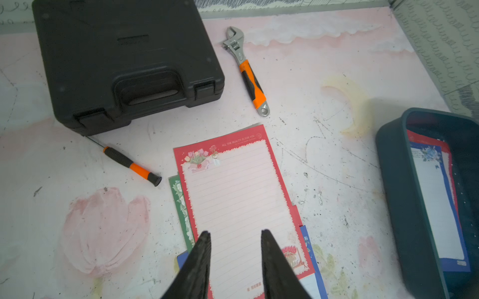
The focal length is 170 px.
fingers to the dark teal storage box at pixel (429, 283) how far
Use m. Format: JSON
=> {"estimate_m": 0.382}
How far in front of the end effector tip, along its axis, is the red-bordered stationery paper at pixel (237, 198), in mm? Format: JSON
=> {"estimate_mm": 154}
